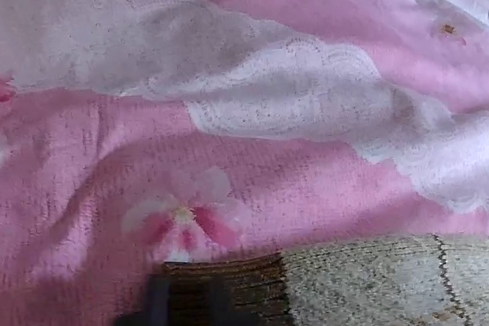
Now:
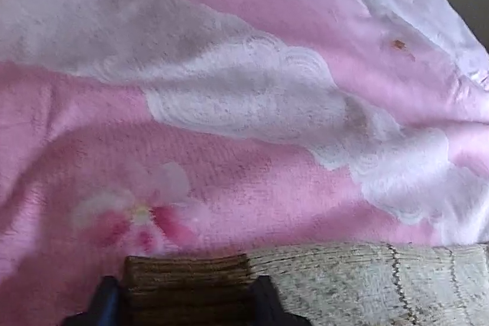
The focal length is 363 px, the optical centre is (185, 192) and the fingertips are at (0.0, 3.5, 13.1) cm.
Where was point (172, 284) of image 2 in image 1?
[206, 286]
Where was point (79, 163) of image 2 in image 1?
[126, 175]
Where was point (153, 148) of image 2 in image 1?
[195, 156]
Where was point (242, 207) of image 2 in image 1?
[282, 205]
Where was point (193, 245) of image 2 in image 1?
[235, 243]
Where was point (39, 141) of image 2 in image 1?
[91, 160]
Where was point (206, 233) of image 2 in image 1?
[248, 232]
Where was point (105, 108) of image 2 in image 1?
[151, 123]
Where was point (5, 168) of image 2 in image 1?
[60, 186]
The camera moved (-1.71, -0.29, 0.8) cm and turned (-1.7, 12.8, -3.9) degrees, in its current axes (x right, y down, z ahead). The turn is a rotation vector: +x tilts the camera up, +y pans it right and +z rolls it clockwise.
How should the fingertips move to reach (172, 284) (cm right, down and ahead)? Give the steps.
Same point in image 1: (206, 286)
Lens distortion: small
Without the rotation = (206, 286) rotated by (1.7, -12.8, 3.9) degrees = (118, 274)
Parallax in x = 118 - 172 = -54 px
Pixels from centre = 118 - 185 = -67 px
Depth = (focal length × move right - pixels from centre × move ahead) / parallax = (363 × (-1.71) - (-67) × 0.8) / (-54) = (-620.73 - (-53.6)) / (-54) = -567.13 / (-54) = 10.5 cm
Right of the camera = (x - centre x) × depth / focal length = (172 - 185) × 10.5 / 363 = -0.4 cm
Down from the camera = (y - centre y) × depth / focal length = (284 - 192) × 10.5 / 363 = 2.7 cm
Offset = (right, down, depth) - fingertips = (-0.4, 2.7, 10.5) - (0.0, 3.5, 13.1) = (-0.4, -0.8, -2.6) cm
Between the fingers? maybe
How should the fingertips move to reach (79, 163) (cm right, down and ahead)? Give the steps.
Same point in image 1: (126, 175)
Lens distortion: too large to triangulate
Depth by eye ≈ 14.5 cm
Right of the camera ≈ -4.4 cm
Down from the camera ≈ -1.2 cm
Offset = (right, down, depth) - fingertips = (-4.4, -1.2, 14.5) - (0.0, 3.5, 13.1) = (-4.4, -4.7, 1.4) cm
Between the fingers? no
